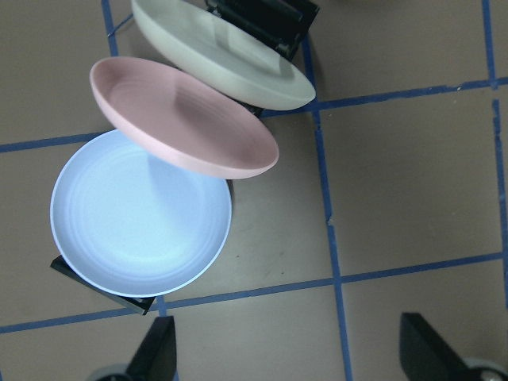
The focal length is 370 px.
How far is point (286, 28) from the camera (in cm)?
43.5
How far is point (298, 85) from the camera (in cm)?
42.3
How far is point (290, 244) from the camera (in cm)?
50.0
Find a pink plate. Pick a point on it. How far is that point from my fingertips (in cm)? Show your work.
Where the fingertips would meet: pixel (284, 324), depth ≈ 16.0 cm
Pink plate: pixel (180, 119), depth ≈ 37.8 cm
Forward = object depth - fingertip depth = 37.8 - 16.0 = 21.8 cm
Right of the fingertips ≈ -9.0 cm
Down from the fingertips ≈ -13.2 cm
Distance = sqrt(forward^2 + right^2 + down^2) = sqrt(21.8^2 + (-9.0)^2 + (-13.2)^2) = 27.0 cm
